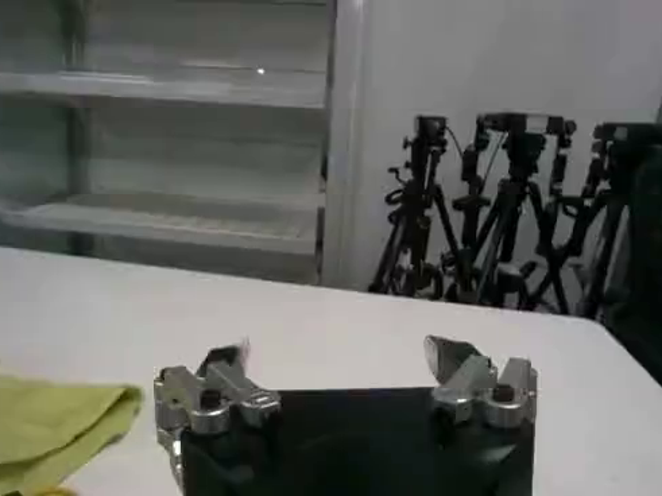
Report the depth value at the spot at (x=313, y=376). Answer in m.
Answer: 0.45 m.
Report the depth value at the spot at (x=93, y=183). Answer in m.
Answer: 1.61 m.
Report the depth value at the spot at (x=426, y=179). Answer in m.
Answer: 1.13 m.
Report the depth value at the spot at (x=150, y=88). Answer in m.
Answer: 1.13 m.
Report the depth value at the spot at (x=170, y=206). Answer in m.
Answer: 1.44 m.
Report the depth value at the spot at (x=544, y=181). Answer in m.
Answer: 1.49 m.
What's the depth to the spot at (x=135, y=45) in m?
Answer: 1.49 m.
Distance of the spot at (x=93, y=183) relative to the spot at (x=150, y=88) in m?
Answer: 0.65 m.
